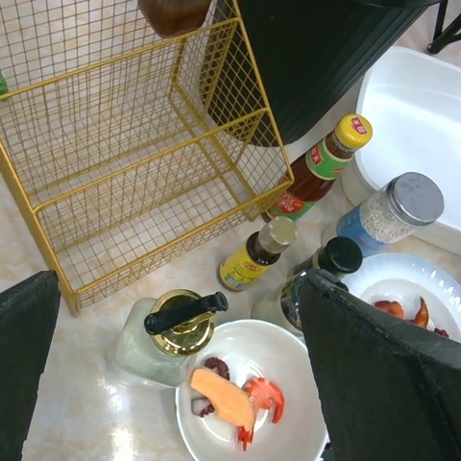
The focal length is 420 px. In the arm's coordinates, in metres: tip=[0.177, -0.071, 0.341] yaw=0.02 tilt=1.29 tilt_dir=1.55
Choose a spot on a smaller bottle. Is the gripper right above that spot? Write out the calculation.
Smaller bottle: pixel (403, 206)
Spot straight below the gripper: (155, 317)
Error right in the image ~ 0.262 m
Error up in the image ~ 0.147 m
Image right, in the arm's axes = (cos(yaw), sin(yaw)) = (cos(0.02), sin(0.02)) = (1.000, 0.020)
Image up, in the arm's axes = (-sin(yaw), cos(yaw)) = (-0.020, 1.000)
Move = error right * image right + error up * image up = 0.262 * (1.000, 0.020) + 0.147 * (-0.020, 1.000) = (0.259, 0.152) m
Target = tip + move = (0.177, -0.071) + (0.259, 0.152) = (0.436, 0.081) m
Distance to move = sqrt(0.259**2 + 0.152**2) = 0.300 m
Lined up (within 0.02 m)? 0.300 >= 0.02, so no
